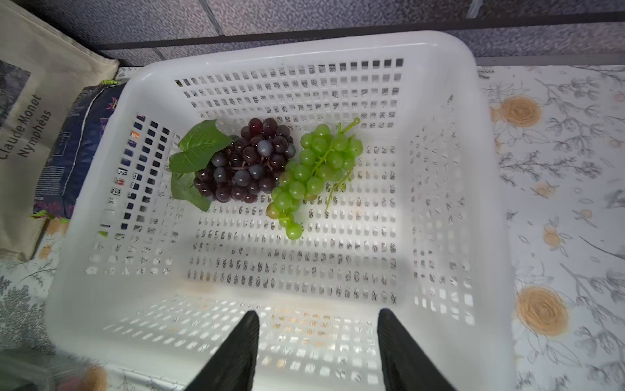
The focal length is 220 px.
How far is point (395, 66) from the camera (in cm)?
19.9
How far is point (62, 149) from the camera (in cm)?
31.8
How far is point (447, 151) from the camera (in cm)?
18.4
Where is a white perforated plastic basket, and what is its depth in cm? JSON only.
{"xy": [486, 202], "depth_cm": 14.5}
